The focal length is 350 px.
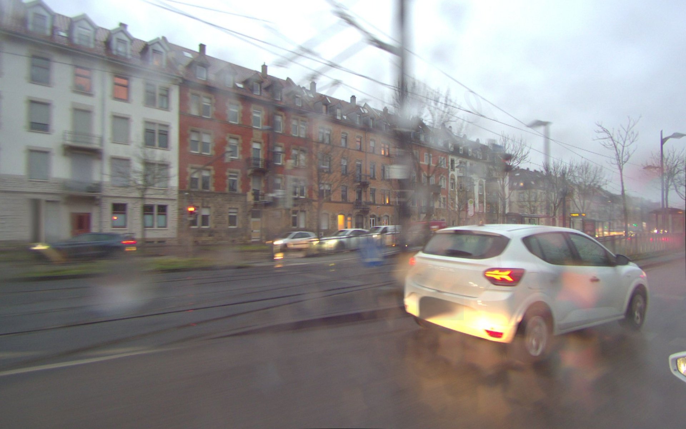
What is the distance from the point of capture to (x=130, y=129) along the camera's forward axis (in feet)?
99.8

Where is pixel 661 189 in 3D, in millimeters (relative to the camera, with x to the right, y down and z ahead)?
(21396, -1812, 23793)

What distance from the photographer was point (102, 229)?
2894 cm

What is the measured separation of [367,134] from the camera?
677 centimetres

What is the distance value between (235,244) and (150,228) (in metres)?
7.87

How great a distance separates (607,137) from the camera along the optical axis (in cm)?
1642

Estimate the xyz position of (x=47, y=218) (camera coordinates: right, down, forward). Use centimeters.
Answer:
(-2267, 10, 2677)

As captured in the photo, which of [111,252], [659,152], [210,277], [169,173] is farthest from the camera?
[169,173]

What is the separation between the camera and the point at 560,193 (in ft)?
131

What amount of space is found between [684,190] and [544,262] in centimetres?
4565

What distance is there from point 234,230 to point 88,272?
86.4 feet

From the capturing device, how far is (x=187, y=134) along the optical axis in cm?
3362

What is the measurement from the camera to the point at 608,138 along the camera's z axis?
16.4 meters

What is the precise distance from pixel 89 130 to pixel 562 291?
1363 inches

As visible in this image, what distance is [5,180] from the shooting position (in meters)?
25.1

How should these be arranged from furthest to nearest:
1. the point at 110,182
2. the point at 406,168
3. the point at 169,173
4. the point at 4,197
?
the point at 169,173 → the point at 110,182 → the point at 4,197 → the point at 406,168

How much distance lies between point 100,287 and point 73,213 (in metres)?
24.7

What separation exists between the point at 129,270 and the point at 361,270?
27.3ft

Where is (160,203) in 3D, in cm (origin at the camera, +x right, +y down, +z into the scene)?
(-1682, -119, 3198)

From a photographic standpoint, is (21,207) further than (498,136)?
Yes

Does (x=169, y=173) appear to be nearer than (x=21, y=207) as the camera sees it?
No

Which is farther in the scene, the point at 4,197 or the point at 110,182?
the point at 110,182

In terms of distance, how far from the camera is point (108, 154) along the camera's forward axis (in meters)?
29.3
